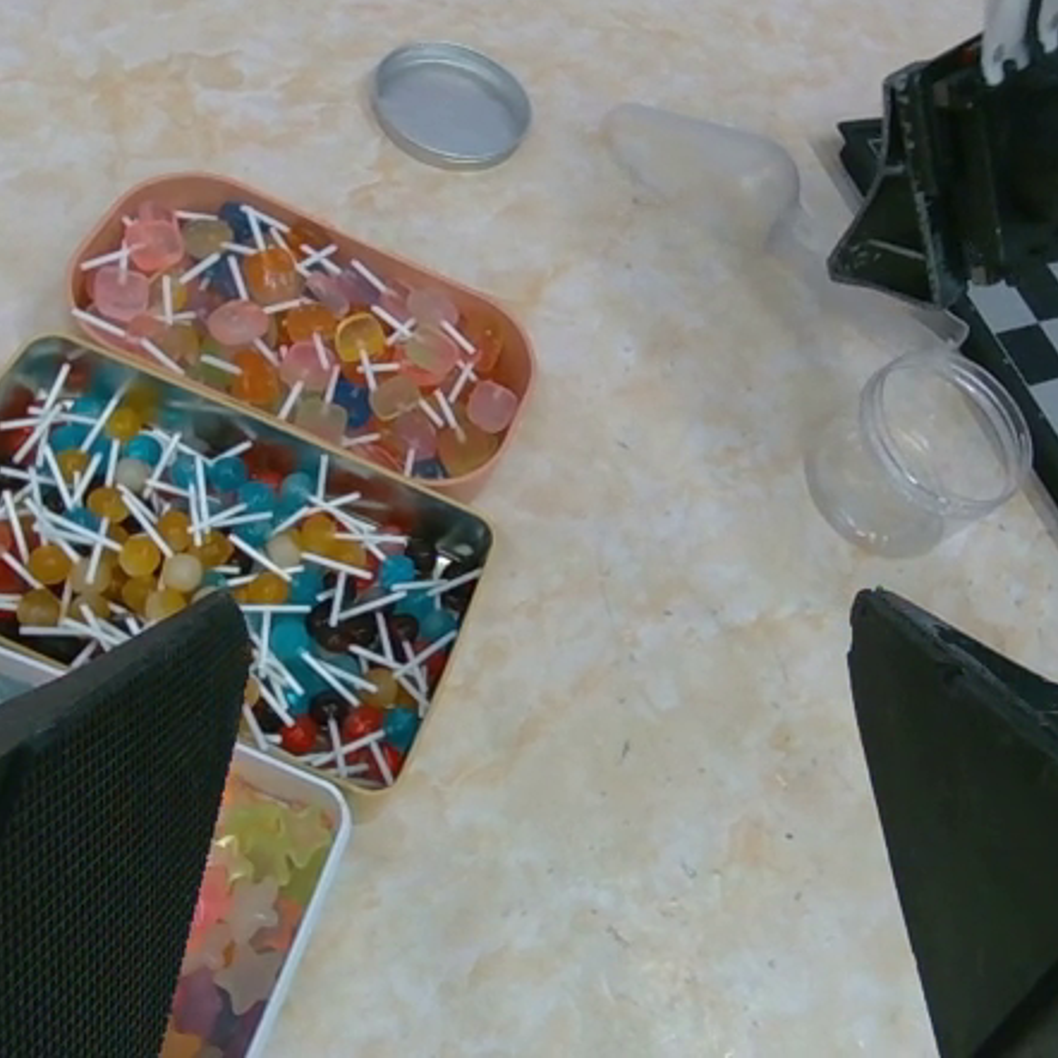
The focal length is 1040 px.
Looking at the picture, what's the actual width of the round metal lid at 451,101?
Something like 8.6 centimeters.

